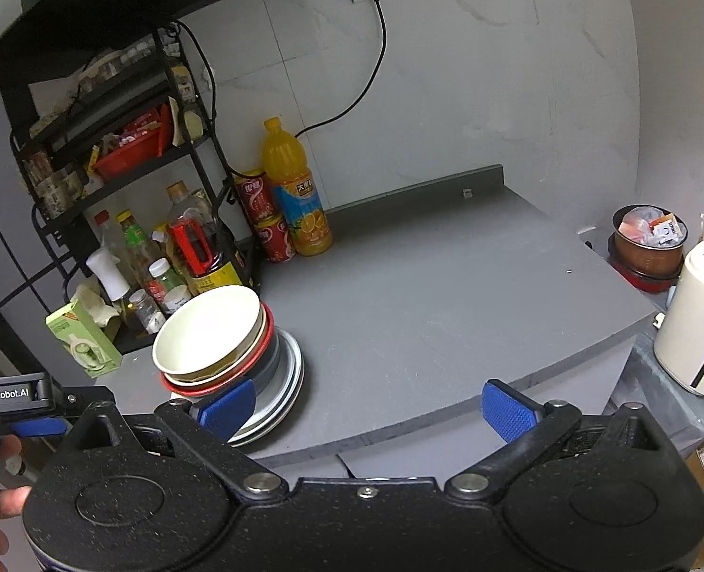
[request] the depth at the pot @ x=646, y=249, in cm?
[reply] 60 cm
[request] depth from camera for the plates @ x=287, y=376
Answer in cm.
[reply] 41 cm
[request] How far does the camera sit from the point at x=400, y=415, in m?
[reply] 0.37 m
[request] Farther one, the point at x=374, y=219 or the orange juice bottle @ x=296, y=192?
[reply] the point at x=374, y=219
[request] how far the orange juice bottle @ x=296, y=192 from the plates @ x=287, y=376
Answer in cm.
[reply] 35 cm
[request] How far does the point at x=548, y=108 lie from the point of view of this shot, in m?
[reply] 0.66 m
